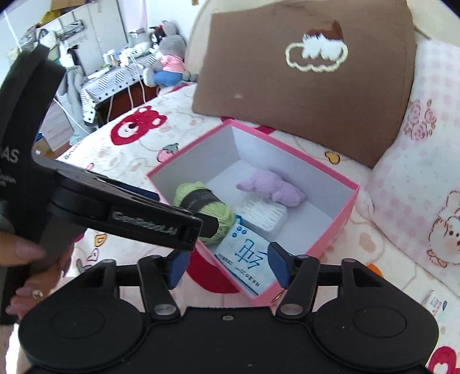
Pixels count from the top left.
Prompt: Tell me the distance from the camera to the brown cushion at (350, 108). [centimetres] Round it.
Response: 34 cm

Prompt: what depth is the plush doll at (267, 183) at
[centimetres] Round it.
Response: 36 cm

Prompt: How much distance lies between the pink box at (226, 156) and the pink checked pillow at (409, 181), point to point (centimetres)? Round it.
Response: 37 cm

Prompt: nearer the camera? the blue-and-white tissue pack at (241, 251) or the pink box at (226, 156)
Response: the blue-and-white tissue pack

